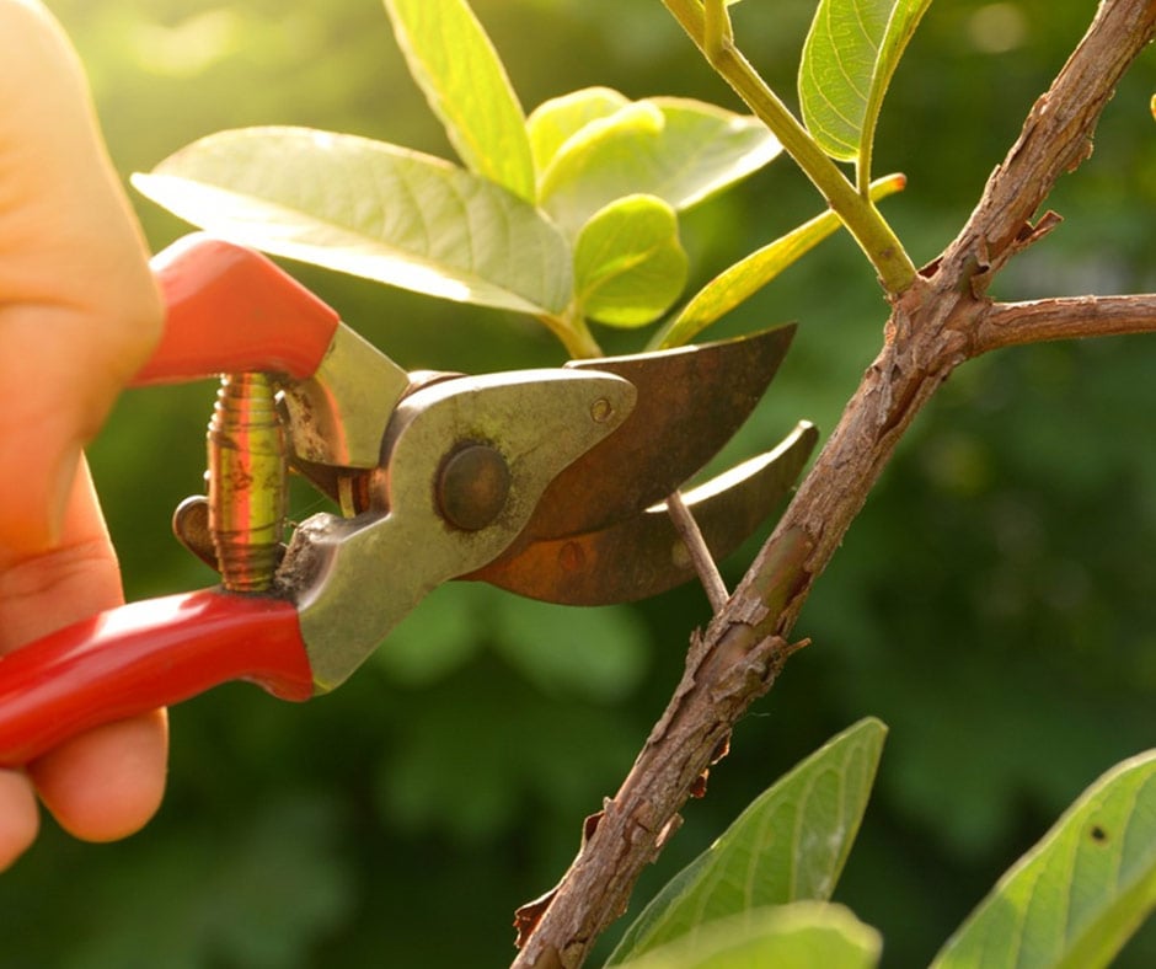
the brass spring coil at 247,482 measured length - 3.2 cm
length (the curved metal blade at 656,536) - 6.1 cm
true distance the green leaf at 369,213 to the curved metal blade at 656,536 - 7.2 cm
